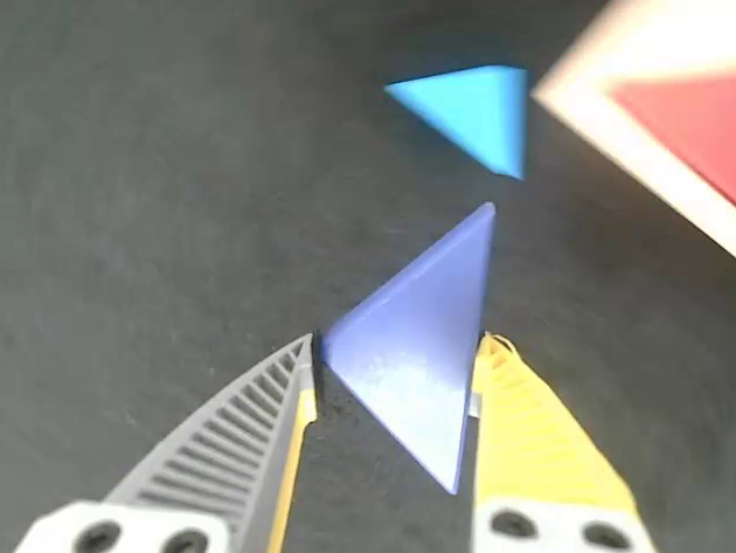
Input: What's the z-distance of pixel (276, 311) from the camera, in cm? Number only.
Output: 20.5
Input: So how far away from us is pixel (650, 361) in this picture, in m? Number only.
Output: 0.190
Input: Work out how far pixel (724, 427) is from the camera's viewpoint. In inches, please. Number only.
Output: 7.7
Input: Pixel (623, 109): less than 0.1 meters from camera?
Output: no
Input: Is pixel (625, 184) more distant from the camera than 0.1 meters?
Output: yes
